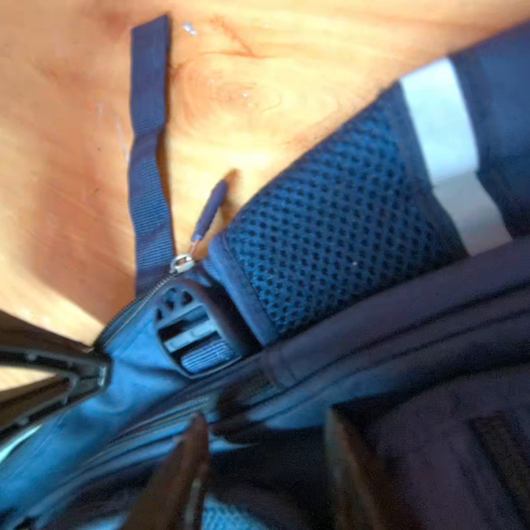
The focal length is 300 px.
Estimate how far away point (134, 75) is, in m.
0.164
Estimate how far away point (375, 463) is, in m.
0.072
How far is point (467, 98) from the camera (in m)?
0.082
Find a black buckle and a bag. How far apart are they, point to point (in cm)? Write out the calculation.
Black buckle: pixel (204, 335), depth ≈ 11.2 cm
Bag: pixel (345, 277), depth ≈ 9.4 cm
Offset across the image ≈ 5.3 cm
Depth offset = 11.2 − 9.4 = 1.8 cm
Total distance = √(offset across the image² + depth offset²) = √(5.3² + 1.8²) = 5.6 cm
